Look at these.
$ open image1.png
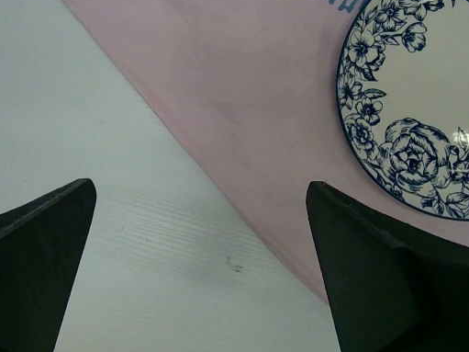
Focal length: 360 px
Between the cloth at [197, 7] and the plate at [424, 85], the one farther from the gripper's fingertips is the plate.
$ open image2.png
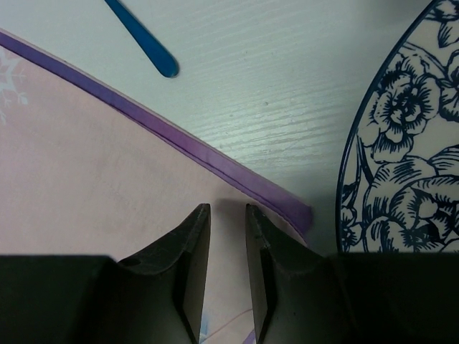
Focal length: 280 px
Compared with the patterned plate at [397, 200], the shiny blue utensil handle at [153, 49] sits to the left in the photo.
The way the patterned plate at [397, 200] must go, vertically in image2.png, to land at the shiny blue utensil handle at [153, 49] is up.
